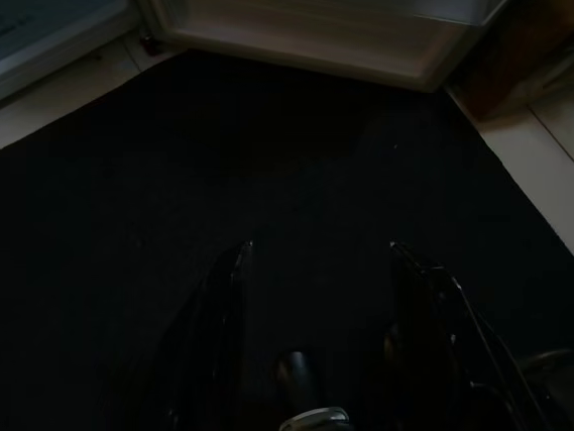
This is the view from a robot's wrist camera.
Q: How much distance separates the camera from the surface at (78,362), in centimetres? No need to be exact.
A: It's roughly 62 centimetres from the lens.
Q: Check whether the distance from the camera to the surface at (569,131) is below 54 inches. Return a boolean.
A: True
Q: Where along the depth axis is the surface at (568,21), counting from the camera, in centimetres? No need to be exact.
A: Its depth is about 48 centimetres.
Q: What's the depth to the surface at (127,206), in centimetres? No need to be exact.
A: Approximately 68 centimetres.
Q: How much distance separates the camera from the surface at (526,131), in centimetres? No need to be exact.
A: Close to 74 centimetres.
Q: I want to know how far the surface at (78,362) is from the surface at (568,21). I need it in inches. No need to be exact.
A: Best guess: 32 inches.
